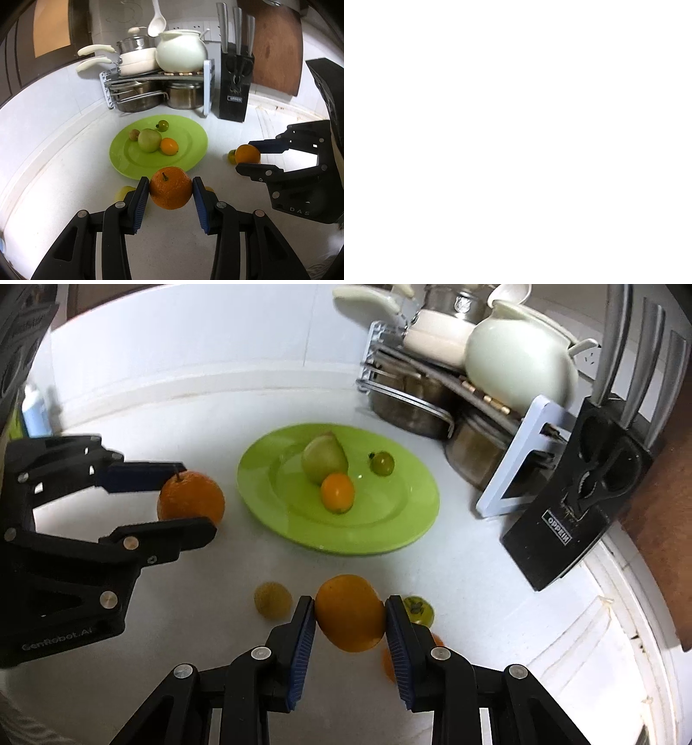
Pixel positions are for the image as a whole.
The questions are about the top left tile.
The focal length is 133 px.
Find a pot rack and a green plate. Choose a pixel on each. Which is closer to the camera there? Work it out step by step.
Pot rack: pixel (172, 77), depth ~ 32.7 cm
Green plate: pixel (189, 149), depth ~ 27.2 cm
Depths: 27.2 < 32.7
Answer: green plate
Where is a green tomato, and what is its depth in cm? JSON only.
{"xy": [162, 125], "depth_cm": 32.6}
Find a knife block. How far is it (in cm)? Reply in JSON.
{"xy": [235, 91], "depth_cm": 30.9}
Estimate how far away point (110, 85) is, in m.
0.420
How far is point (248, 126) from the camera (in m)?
0.335
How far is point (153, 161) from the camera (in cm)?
26.0
